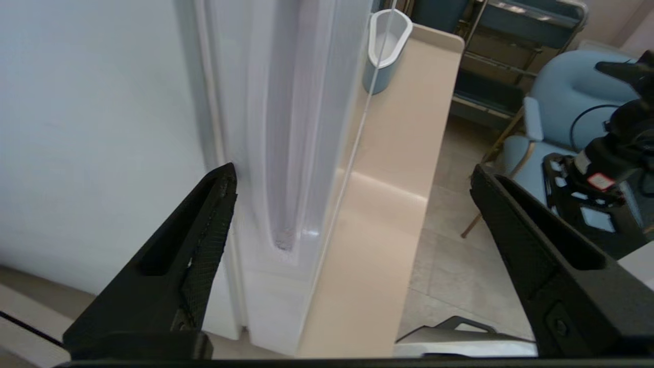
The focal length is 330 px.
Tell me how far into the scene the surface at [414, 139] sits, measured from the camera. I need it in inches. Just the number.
21.6
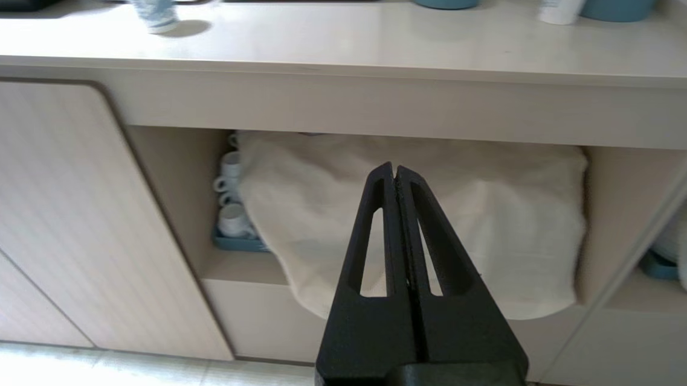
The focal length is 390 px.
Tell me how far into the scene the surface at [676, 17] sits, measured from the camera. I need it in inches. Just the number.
21.7
